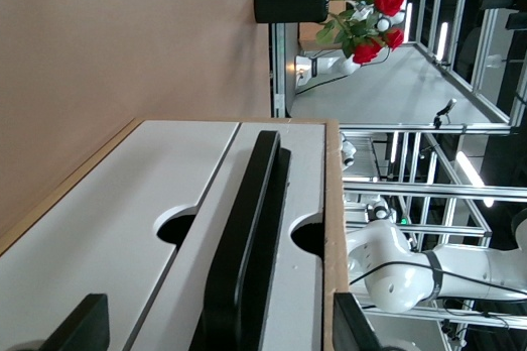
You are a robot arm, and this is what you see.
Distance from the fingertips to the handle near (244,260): 0.8 in.
